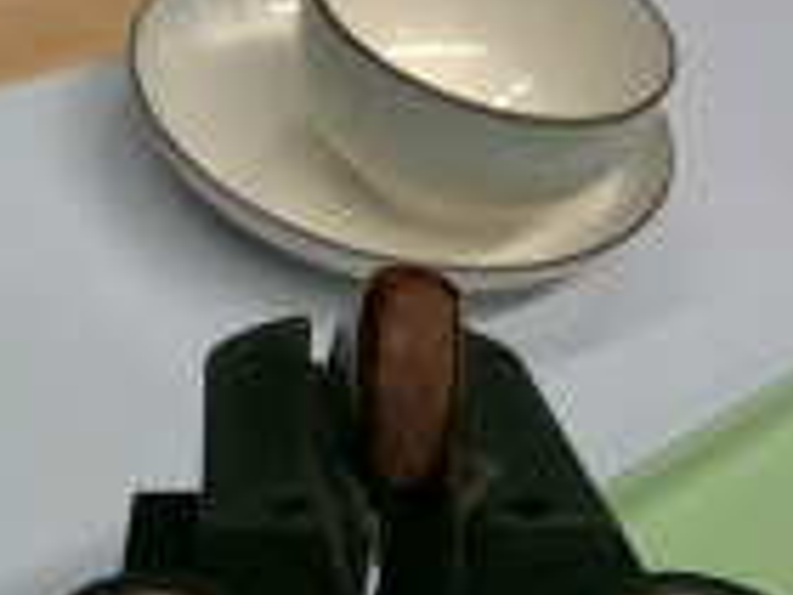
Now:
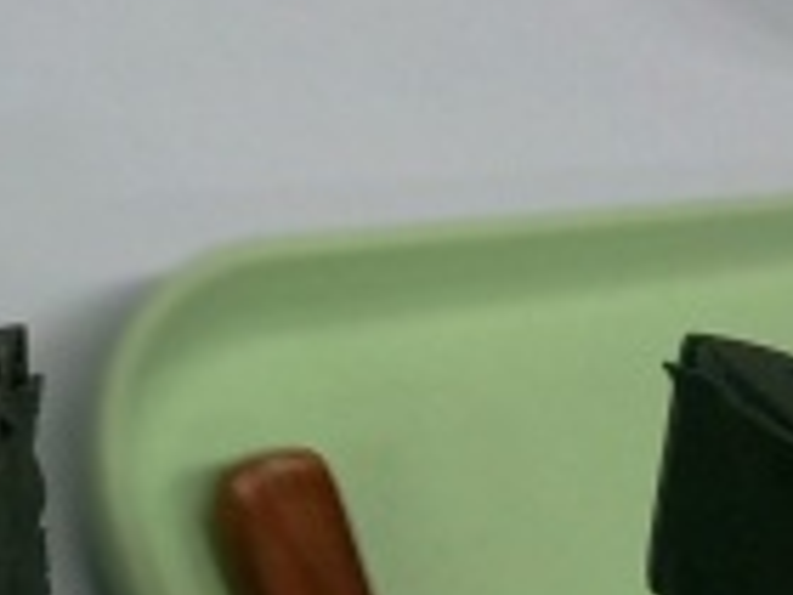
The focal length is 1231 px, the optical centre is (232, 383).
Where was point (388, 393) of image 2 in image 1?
out of view
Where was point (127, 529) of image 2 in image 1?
out of view
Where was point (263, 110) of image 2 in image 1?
out of view
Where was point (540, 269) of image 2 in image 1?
out of view
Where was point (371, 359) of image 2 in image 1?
out of view
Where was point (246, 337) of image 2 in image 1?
out of view
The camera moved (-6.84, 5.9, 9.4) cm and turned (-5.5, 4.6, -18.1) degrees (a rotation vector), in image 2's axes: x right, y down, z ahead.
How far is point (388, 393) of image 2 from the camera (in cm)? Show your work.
Match in image 1: out of view, so can't triangulate
Estimated depth: about 15.9 cm
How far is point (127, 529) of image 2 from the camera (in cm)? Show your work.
Match in image 1: out of view, so can't triangulate
Estimated depth: about 12.9 cm
